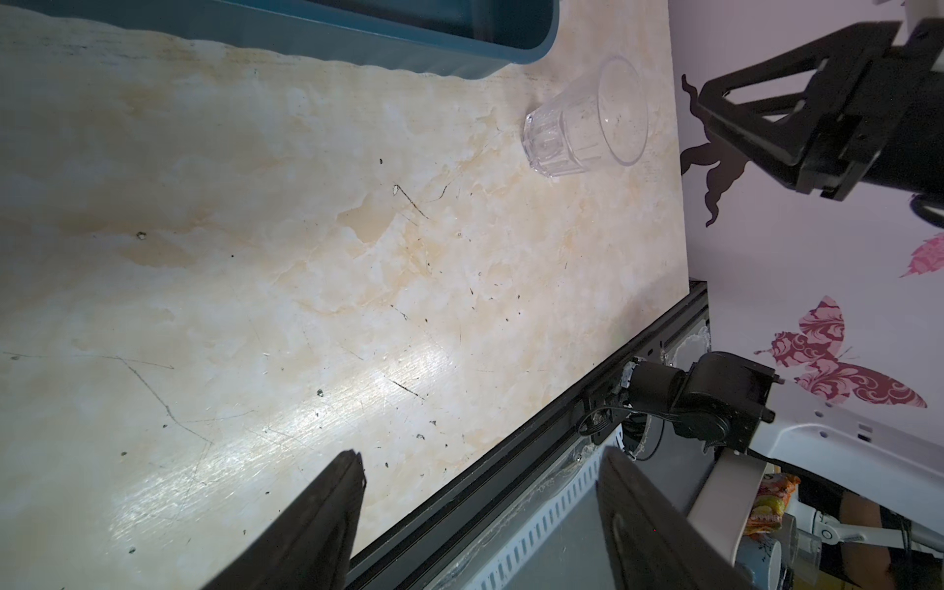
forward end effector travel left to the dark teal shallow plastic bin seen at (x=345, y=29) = 131 mm
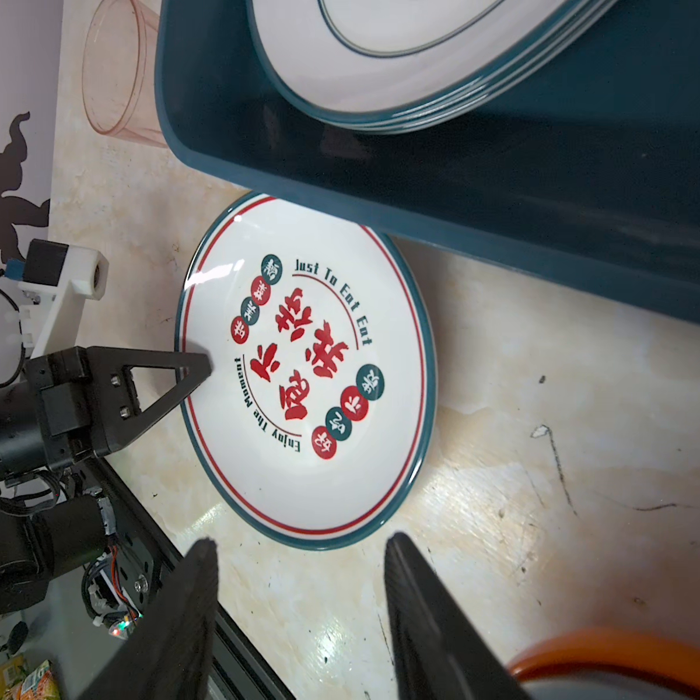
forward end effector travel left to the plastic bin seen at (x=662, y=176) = 82 mm
